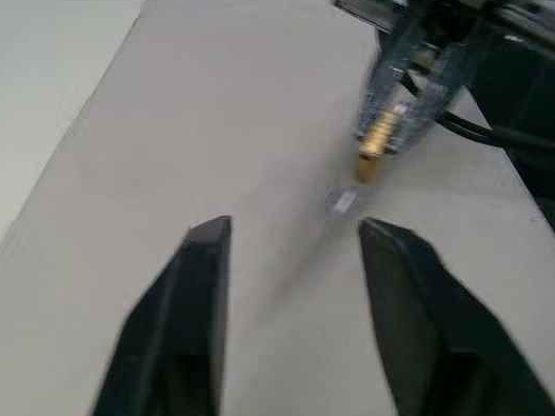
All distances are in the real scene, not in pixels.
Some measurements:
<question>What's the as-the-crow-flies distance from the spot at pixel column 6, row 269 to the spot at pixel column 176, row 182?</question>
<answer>12.2 cm</answer>
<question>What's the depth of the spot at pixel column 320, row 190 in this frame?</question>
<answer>29.5 cm</answer>
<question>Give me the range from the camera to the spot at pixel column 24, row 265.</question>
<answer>24.7 cm</answer>
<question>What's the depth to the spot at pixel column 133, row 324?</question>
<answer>6.6 cm</answer>
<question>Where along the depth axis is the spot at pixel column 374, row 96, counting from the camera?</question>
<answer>15.6 cm</answer>
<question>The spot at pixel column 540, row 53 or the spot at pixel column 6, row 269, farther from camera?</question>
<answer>The spot at pixel column 6, row 269</answer>
